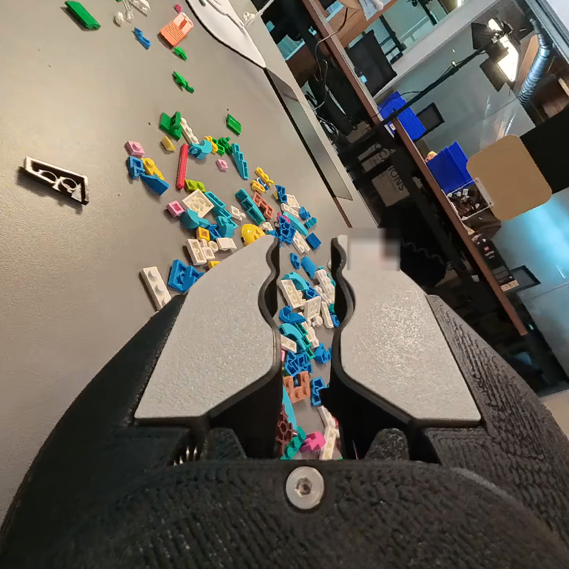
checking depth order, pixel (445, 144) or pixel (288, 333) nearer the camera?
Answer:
Measured from the camera, the closer of pixel (445, 144) and pixel (288, 333) is pixel (288, 333).
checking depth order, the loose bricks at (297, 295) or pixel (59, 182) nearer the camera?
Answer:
Measured from the camera, the closer of the loose bricks at (297, 295) and pixel (59, 182) is pixel (59, 182).
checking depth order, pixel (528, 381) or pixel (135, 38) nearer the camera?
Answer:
Measured from the camera, the closer of pixel (528, 381) and pixel (135, 38) is pixel (135, 38).
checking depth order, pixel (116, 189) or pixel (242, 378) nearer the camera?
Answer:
Measured from the camera, the closer of pixel (116, 189) and pixel (242, 378) is pixel (242, 378).
